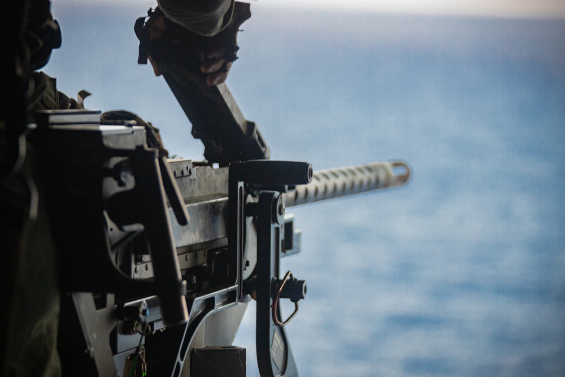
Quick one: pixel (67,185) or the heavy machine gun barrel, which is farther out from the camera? The heavy machine gun barrel.
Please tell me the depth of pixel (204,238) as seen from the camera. 2.05 meters.
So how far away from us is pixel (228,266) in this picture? 2.05 meters.
